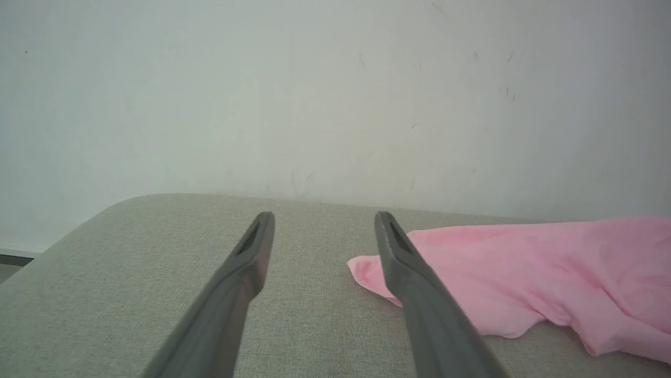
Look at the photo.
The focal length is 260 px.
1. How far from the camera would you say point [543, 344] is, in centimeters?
Roughly 21.9 cm.
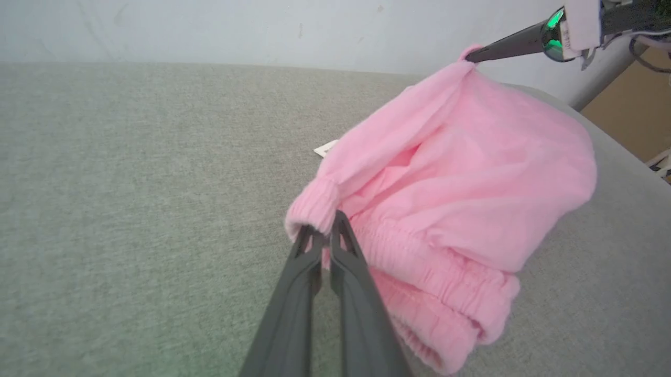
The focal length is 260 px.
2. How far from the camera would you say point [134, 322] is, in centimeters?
Roughly 9.5 cm.
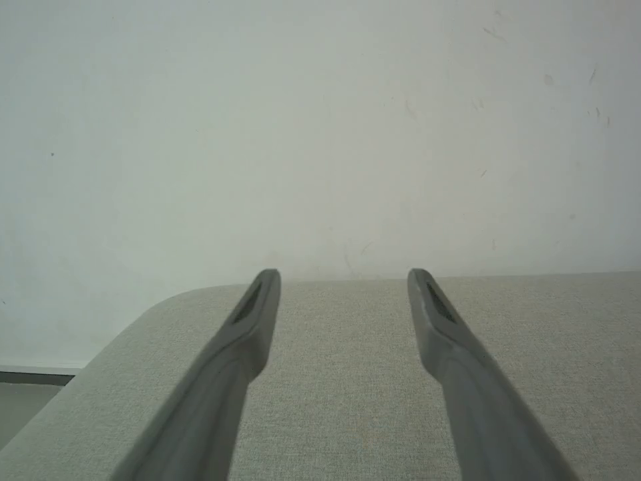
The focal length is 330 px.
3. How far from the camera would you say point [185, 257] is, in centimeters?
Roughly 67.9 cm.
